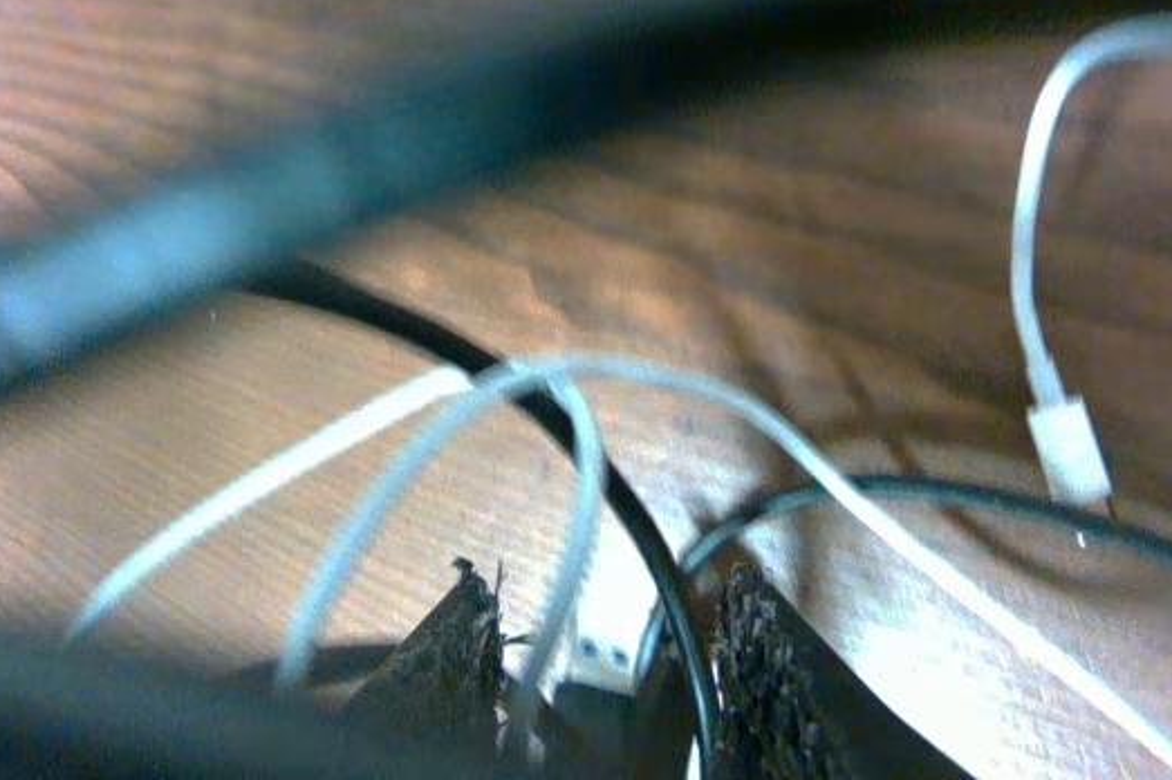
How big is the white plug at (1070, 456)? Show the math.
Real span ≈ 1.9 cm
Edges: (1052, 403), (1086, 503)
Span in the image = √((1086 − 1052)² + (503 − 403)²) = 106 px
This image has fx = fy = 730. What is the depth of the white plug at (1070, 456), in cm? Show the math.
Distance = focal length × real span / span in the image = 730 × 1.9 / 106 = 13.1 cm
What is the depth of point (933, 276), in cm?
14.2
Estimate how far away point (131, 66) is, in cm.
26.8
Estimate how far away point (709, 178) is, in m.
0.164
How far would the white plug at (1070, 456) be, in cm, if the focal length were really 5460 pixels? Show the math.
Distance = focal length × real span / span in the image = 5460 × 1.9 / 106 = 97.9 cm
